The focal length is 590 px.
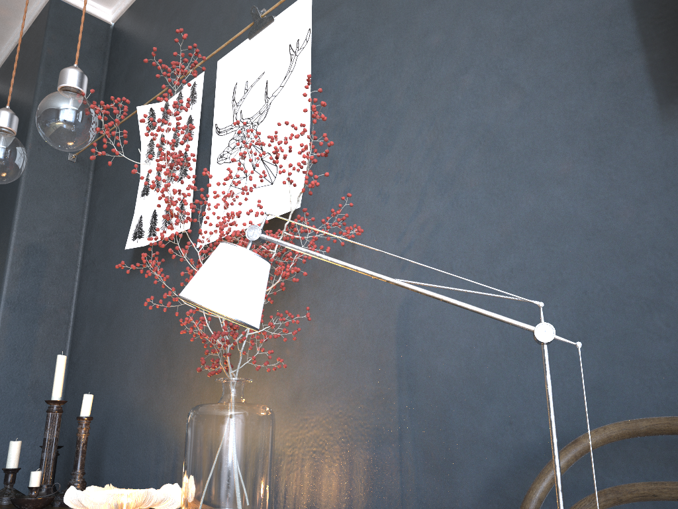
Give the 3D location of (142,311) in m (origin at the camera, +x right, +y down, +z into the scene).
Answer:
(-0.72, 0.17, 2.13)

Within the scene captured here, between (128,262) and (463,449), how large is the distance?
1647mm

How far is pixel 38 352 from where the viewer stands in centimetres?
246

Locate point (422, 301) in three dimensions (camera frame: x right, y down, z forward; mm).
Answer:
(175, 79, 1225)

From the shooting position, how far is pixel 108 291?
238 centimetres

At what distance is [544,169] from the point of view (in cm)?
109

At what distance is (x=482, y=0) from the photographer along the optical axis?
1.28m

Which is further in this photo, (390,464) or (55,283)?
(55,283)

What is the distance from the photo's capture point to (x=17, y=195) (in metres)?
2.54

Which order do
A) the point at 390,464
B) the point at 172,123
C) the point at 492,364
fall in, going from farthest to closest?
the point at 172,123 > the point at 390,464 > the point at 492,364

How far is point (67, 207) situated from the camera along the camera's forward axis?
268 cm

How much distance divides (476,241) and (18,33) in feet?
10.00

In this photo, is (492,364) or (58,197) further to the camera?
(58,197)

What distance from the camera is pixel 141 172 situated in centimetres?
215

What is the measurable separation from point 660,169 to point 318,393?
0.86 metres

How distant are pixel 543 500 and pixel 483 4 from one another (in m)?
1.00

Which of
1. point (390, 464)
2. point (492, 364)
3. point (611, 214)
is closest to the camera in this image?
point (611, 214)

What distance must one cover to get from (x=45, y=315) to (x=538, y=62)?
2.23 m

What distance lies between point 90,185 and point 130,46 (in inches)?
27.1

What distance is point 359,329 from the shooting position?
1.34 meters

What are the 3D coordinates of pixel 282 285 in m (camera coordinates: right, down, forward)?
(-0.11, 0.04, 1.18)

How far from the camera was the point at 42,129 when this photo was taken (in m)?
1.10

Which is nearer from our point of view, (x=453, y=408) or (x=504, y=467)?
(x=504, y=467)
